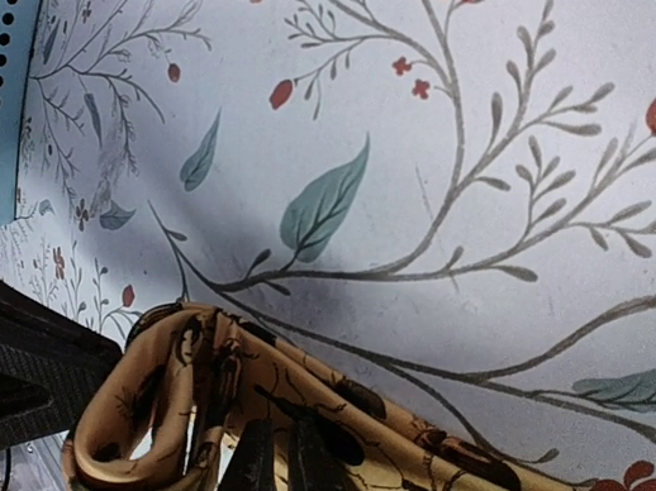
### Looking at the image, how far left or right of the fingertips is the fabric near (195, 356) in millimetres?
left 20

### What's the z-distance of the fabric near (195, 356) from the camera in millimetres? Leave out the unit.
94

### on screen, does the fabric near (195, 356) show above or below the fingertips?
above

